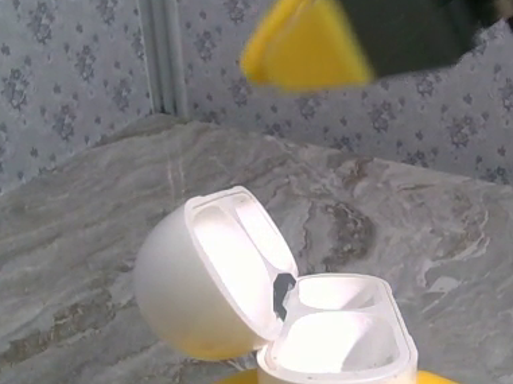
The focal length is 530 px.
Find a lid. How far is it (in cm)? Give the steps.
Location: (216, 270)
Edges: (171, 213), (260, 346)
Apparent span = √((260 - 171)² + (346 - 213)²) = 160 px
Real span ≈ 2.0 cm
Depth = focal length × real span / apparent span = 530 × 2.0 / 160 = 6.6 cm
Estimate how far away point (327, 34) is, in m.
0.18
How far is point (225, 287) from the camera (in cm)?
6.2
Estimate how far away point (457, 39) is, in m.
0.19
